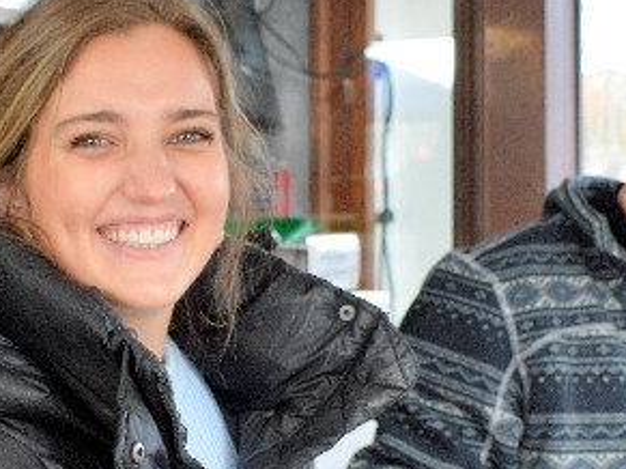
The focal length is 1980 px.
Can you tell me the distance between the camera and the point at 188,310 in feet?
5.95

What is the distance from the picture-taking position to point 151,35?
161cm

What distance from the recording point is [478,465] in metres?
2.30

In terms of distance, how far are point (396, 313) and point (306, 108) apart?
1.92 ft

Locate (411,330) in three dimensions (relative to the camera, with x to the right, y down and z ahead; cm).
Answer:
(11, 11, 236)

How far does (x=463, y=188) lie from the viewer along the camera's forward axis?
491cm

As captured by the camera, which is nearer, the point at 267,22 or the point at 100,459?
the point at 100,459

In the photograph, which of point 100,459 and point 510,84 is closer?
point 100,459

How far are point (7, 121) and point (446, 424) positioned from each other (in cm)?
85

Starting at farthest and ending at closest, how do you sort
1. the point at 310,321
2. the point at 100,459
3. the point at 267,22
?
the point at 267,22 → the point at 310,321 → the point at 100,459

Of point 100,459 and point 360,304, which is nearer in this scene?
point 100,459

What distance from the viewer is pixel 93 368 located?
1.43m

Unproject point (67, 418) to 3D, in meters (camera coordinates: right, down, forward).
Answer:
(-0.17, 0.13, 1.40)

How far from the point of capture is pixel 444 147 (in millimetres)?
4916

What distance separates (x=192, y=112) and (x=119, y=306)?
0.56 feet

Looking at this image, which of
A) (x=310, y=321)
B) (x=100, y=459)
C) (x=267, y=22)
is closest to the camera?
(x=100, y=459)

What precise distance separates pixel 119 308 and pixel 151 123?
153mm

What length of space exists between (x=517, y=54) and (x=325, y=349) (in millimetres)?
3187

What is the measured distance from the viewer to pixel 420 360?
7.66 feet

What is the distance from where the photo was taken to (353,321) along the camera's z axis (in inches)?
70.4

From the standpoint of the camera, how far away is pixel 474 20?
16.0 ft

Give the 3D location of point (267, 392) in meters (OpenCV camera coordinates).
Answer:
(-0.04, 0.14, 1.78)

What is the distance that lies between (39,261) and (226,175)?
24 cm
